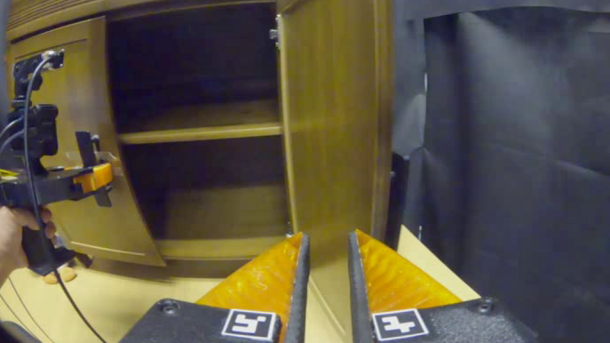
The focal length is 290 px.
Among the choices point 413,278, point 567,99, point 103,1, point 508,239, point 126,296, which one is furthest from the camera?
point 508,239

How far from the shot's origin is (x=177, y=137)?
0.390 m

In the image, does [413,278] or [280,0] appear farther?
[280,0]

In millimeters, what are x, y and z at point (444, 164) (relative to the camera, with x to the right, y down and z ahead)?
(516, -12, 969)

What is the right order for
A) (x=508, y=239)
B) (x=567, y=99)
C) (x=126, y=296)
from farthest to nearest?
1. (x=508, y=239)
2. (x=126, y=296)
3. (x=567, y=99)

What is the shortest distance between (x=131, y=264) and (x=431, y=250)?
3.618 feet

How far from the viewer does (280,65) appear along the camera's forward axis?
34.4 centimetres

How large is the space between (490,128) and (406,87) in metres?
0.484

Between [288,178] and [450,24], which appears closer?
[288,178]

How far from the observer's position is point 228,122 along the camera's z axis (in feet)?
1.454

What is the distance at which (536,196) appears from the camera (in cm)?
52.2

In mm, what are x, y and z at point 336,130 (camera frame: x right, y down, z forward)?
(23, -33, 199)

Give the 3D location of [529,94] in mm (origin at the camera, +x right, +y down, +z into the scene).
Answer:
(519, -176, 482)

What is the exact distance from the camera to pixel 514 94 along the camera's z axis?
52.5 cm

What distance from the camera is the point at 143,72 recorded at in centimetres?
58.6

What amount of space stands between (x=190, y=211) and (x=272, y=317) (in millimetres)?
671

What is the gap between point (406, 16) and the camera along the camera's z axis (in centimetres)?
89.9

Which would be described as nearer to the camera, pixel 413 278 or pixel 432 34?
pixel 413 278

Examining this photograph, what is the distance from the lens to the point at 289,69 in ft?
1.036

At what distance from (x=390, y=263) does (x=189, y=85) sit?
2.161ft

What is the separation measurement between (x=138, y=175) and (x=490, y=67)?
3.449 ft

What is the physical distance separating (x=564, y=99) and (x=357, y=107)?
1.898 ft

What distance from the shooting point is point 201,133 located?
393 millimetres
